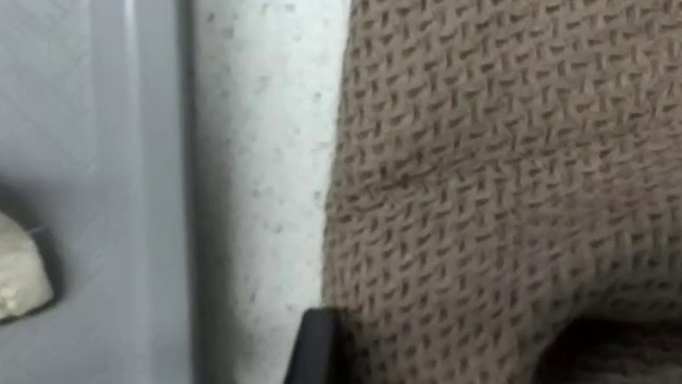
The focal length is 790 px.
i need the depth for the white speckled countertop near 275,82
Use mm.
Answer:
about 179 millimeters
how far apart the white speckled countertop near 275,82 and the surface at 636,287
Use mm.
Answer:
about 88 millimeters
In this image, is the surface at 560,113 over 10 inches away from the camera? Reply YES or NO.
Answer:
NO
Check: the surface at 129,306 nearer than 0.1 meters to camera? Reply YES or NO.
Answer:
NO
